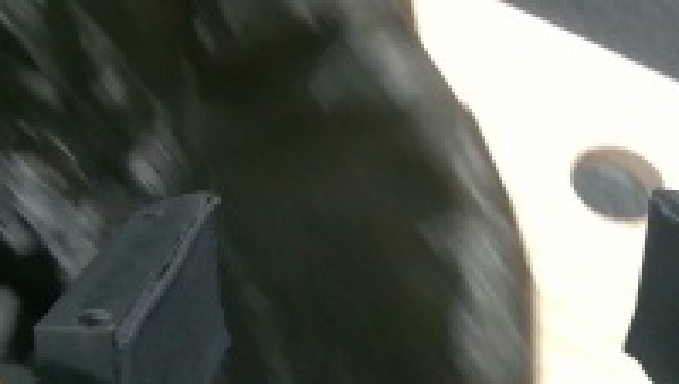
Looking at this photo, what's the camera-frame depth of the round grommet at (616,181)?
0.378 m

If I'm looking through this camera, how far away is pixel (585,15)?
1.361 m

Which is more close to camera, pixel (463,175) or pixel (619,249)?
pixel (463,175)

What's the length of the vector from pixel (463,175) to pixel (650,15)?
1.404 m

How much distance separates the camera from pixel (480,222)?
0.128 m

